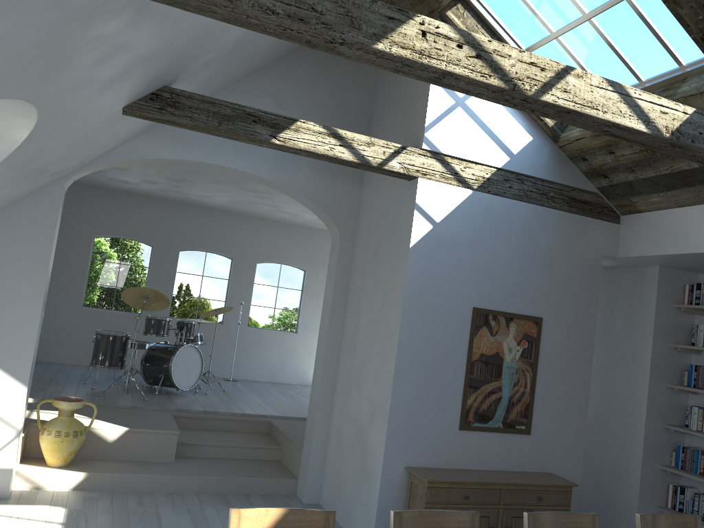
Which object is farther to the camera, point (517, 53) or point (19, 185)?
point (19, 185)

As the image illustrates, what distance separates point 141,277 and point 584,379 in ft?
24.8

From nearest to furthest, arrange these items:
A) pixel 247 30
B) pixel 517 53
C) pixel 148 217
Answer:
pixel 517 53 → pixel 247 30 → pixel 148 217

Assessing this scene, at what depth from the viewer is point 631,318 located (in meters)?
6.27

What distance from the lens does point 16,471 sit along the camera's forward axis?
5.30 meters

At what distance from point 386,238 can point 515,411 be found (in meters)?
1.91

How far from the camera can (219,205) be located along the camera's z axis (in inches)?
410

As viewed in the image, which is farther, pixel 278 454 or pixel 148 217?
pixel 148 217

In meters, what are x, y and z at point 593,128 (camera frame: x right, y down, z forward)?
(1.38, -0.77, 3.47)

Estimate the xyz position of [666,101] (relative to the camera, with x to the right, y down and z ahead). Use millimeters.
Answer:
(1798, -930, 3486)

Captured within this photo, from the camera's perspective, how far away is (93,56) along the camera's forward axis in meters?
3.06

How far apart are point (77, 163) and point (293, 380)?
22.8 ft

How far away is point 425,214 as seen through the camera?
201 inches

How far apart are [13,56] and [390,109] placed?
3888mm

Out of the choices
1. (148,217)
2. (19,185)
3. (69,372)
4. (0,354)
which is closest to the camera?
(19,185)

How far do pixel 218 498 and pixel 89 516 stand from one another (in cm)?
123

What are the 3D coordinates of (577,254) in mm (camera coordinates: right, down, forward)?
(2100, -87, 5686)

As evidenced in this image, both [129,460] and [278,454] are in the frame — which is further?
[278,454]

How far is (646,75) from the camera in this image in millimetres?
4757

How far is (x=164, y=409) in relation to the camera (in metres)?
7.22

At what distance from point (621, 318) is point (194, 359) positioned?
550cm

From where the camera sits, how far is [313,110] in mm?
6133

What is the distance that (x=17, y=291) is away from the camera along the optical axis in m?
5.12
